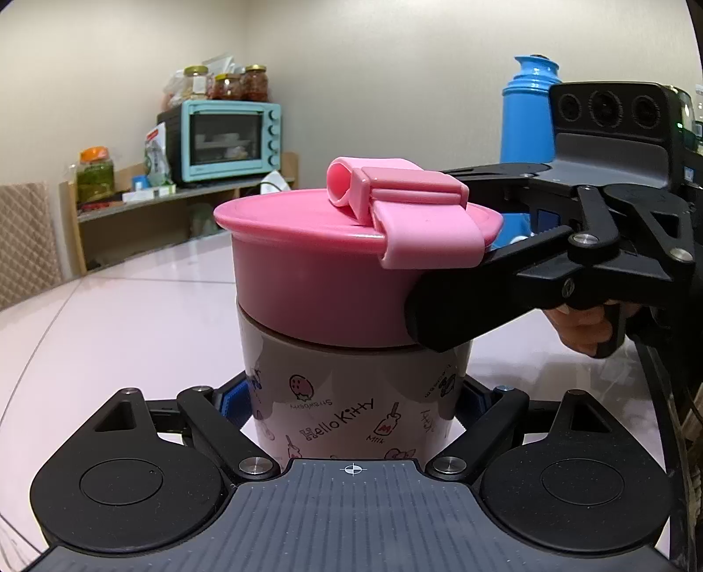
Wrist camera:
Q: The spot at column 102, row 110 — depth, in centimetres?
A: 79.5 centimetres
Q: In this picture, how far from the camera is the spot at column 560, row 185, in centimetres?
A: 11.4 centimetres
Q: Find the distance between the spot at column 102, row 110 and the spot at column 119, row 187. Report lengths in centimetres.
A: 31.6 centimetres
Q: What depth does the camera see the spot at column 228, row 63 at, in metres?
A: 1.017 metres
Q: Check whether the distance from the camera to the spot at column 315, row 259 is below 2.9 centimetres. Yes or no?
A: no
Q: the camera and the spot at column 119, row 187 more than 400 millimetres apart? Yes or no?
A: yes
